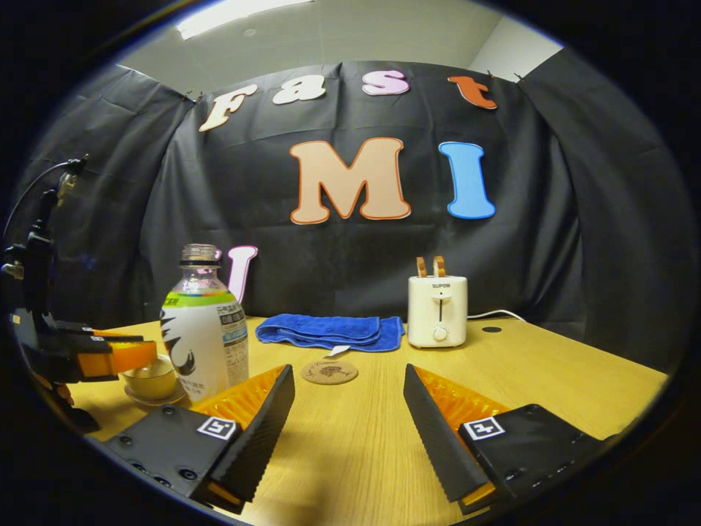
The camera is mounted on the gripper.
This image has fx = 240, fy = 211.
### Determine whether the point at column 439, row 302 is positioned at a distance of less than 560 millimetres from the camera.
Yes

### Quick one: depth of the point at column 447, row 285?
About 397 millimetres

### Relative to the camera, is the point at column 548, row 338 nearer than the point at column 406, row 178?
Yes

### What's the depth to the point at column 215, row 193?
About 771 millimetres

### I want to know how far the point at column 461, row 322 is from the camera.
About 390 millimetres

### depth of the point at column 374, row 394
About 263 millimetres

### The point at column 461, row 322 and the point at column 215, row 193: distance?
About 935 millimetres

### Distance, the point at column 439, row 302 to the point at column 406, row 178?
About 421 millimetres

